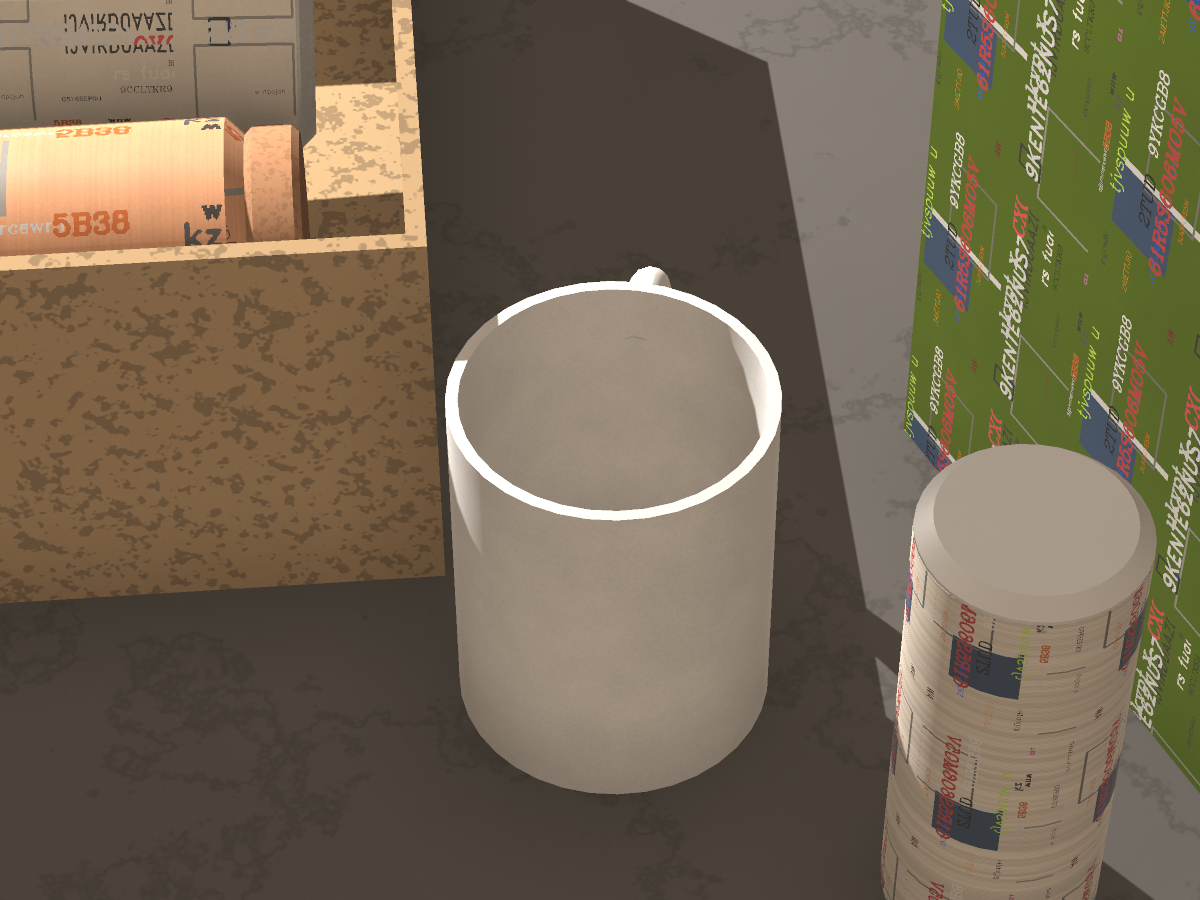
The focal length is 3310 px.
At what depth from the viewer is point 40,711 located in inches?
33.76

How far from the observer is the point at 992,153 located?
82.0 cm

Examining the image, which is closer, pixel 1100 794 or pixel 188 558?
pixel 1100 794

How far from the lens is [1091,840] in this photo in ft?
2.542

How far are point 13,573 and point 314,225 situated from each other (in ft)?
0.532

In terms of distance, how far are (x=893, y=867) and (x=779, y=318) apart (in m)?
0.214

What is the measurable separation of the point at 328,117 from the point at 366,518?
0.623 feet

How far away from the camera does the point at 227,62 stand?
0.914 m

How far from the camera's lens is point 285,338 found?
82.2 cm

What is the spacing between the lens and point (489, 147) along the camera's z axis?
3.317 feet

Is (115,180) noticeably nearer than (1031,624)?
No

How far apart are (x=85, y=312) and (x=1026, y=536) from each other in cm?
24.3

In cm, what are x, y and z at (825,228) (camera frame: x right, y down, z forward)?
(6.7, -6.6, 98.5)

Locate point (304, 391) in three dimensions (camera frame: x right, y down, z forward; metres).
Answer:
(-0.075, -0.015, 0.835)

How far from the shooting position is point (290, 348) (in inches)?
32.45

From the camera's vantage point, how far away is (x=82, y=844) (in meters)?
0.828
